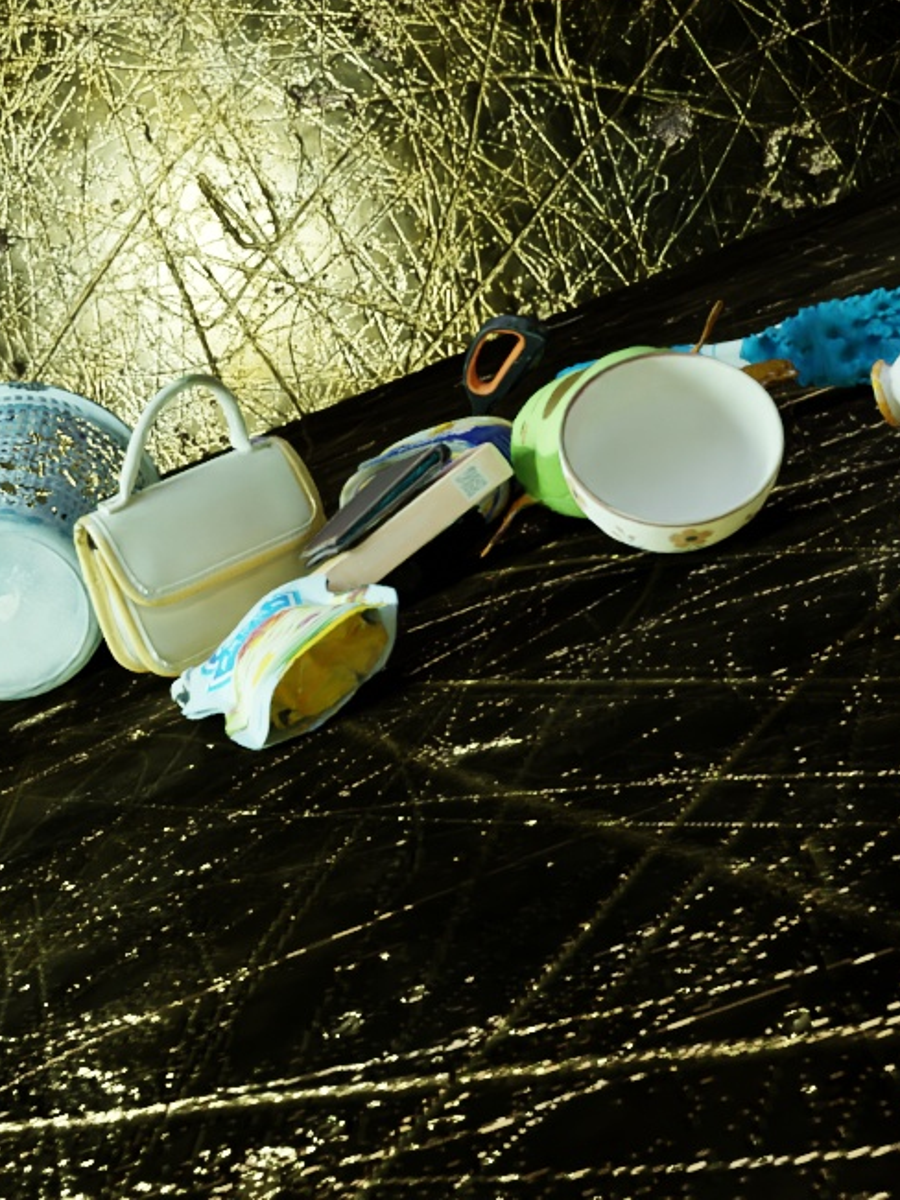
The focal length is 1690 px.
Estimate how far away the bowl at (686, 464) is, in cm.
88.0
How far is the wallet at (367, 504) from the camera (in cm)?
107.6
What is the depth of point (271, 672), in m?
0.889
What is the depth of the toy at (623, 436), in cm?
104.4
